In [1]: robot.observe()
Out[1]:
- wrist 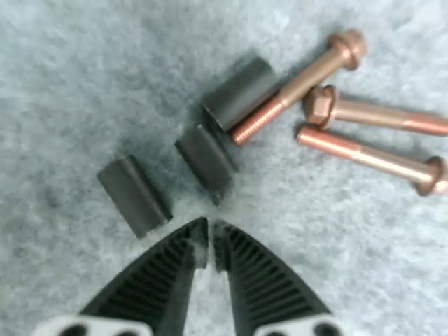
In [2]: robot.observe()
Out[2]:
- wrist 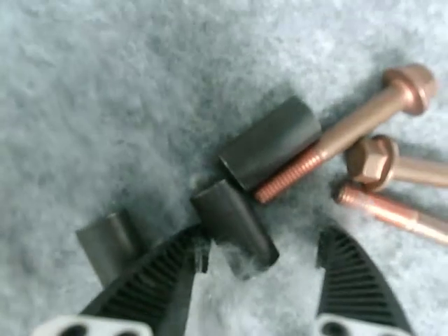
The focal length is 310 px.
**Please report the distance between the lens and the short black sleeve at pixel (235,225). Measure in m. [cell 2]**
0.118

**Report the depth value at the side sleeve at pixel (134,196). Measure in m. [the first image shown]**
0.135

